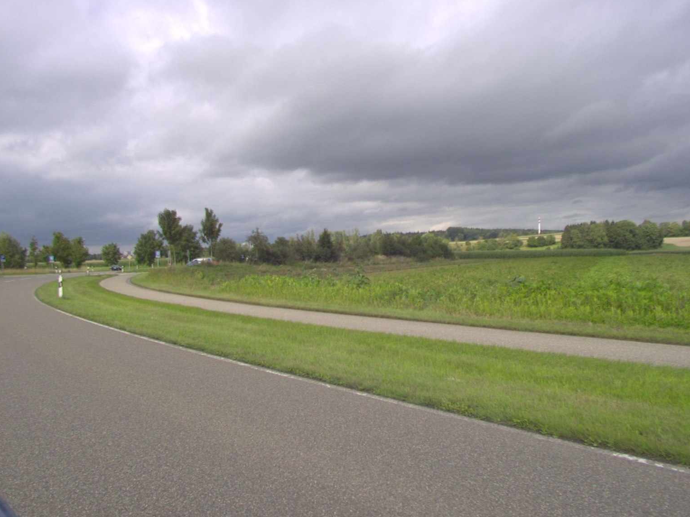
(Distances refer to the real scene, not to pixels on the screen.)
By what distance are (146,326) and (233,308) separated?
18.4ft

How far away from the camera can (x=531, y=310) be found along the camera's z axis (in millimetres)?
11829

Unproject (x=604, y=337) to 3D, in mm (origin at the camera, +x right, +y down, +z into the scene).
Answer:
(5267, 1572, 9334)

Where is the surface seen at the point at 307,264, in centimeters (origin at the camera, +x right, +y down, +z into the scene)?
(-640, 92, 7610)

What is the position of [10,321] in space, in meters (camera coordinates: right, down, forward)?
(-9.95, 1.82, 13.09)

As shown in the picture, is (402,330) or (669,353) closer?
(669,353)

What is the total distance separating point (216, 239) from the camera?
58.4 meters

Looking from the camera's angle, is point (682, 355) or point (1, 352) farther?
point (1, 352)

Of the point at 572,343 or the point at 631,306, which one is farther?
the point at 631,306

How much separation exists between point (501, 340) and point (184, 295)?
19.0 metres

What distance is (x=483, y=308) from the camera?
41.6ft

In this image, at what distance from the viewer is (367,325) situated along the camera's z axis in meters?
11.9

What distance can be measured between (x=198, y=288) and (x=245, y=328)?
57.2 feet

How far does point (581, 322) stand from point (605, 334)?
1.32 metres

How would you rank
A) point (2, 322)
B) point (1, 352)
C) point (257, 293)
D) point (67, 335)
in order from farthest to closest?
point (257, 293)
point (2, 322)
point (67, 335)
point (1, 352)

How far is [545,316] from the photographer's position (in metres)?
11.3

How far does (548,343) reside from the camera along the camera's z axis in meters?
8.87

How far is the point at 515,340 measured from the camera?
30.2 ft

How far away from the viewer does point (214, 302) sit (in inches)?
805

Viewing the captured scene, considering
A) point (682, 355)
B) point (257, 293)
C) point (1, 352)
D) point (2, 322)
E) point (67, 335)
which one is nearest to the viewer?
point (682, 355)

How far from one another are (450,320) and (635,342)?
4.21m

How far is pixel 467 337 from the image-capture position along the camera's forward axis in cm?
968

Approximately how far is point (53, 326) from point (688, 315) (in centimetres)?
1549
